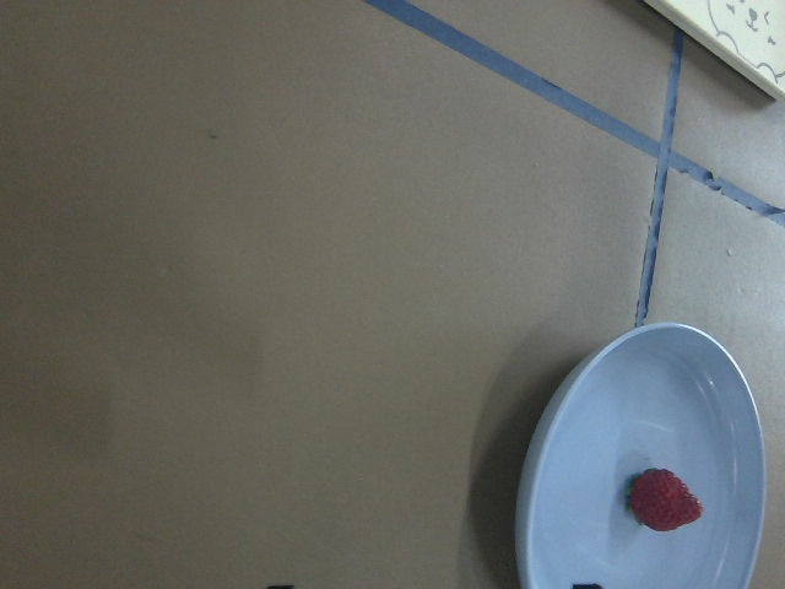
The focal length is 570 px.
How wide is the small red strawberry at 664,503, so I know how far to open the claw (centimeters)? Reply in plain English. To grasp the small red strawberry at 664,503, the gripper must open about 3.3 centimeters.
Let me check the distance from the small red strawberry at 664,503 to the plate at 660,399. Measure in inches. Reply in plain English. The distance from the small red strawberry at 664,503 to the plate at 660,399 is 2.3 inches.
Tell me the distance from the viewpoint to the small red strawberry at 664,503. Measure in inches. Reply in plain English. The camera sees the small red strawberry at 664,503 at a depth of 12.1 inches.
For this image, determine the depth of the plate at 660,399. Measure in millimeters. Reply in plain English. The plate at 660,399 has a depth from the camera of 335 millimeters.
